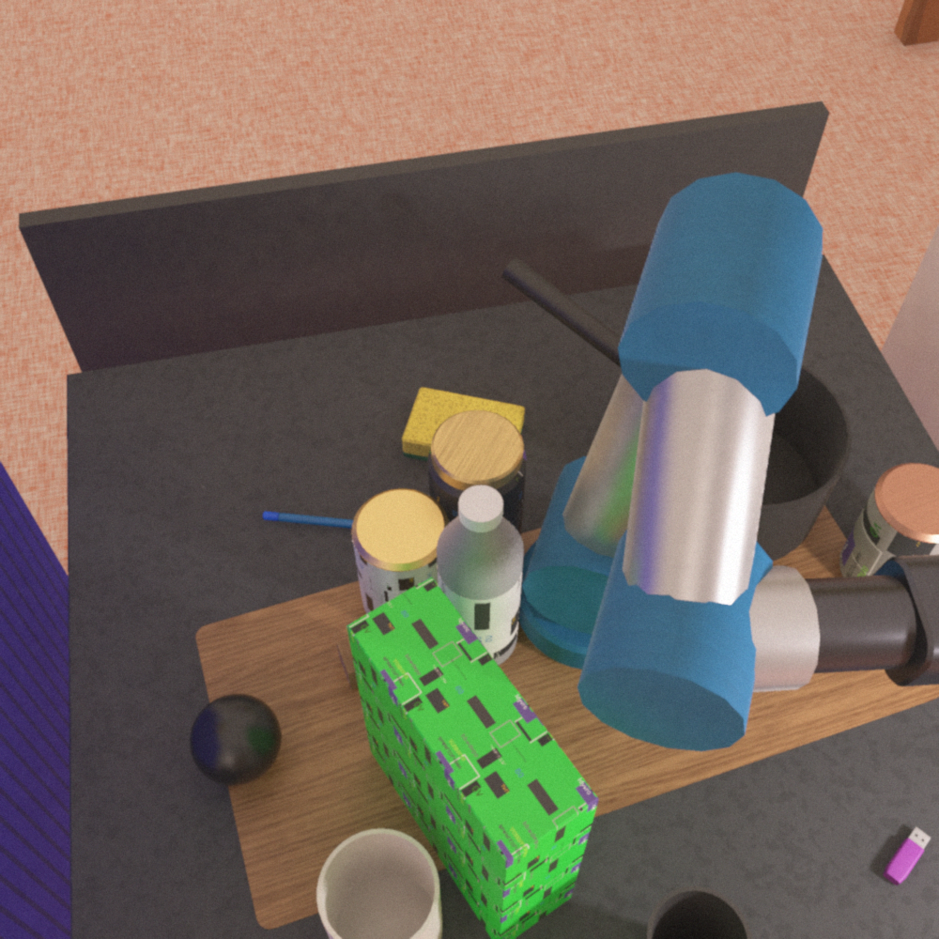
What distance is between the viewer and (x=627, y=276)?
1.253 meters

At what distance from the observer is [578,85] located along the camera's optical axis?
8.133ft

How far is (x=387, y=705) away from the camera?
26.94 inches

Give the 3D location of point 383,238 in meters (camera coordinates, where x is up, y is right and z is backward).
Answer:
(0.236, -0.088, -1.129)

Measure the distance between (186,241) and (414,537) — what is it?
44.0cm

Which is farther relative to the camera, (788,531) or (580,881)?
(788,531)

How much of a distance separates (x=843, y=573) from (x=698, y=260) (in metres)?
0.453

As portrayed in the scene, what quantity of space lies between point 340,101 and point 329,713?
6.179ft

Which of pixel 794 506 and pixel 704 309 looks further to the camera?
pixel 794 506

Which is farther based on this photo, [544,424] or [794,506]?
[544,424]

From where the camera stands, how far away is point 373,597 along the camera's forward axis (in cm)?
86.3

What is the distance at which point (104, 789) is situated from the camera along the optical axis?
82.7 cm

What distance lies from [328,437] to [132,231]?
277 mm

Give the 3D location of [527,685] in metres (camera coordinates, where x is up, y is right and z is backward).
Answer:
(-0.171, 0.046, -0.876)

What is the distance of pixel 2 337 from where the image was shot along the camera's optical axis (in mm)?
2034

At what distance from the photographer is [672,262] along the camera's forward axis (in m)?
0.575

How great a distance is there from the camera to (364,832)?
2.338ft

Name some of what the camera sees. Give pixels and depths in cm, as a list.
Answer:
- plug (906,856): 78.9 cm
- bottle (483,569): 76.7 cm
